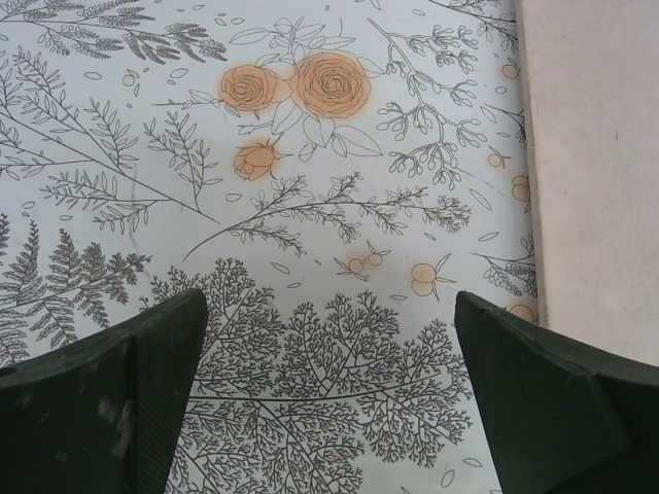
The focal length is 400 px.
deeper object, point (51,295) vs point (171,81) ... Point (171,81)
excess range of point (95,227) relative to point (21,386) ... 11.2cm
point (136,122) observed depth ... 18.8cm
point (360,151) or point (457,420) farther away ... Point (360,151)
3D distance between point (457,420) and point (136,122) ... 19.5cm
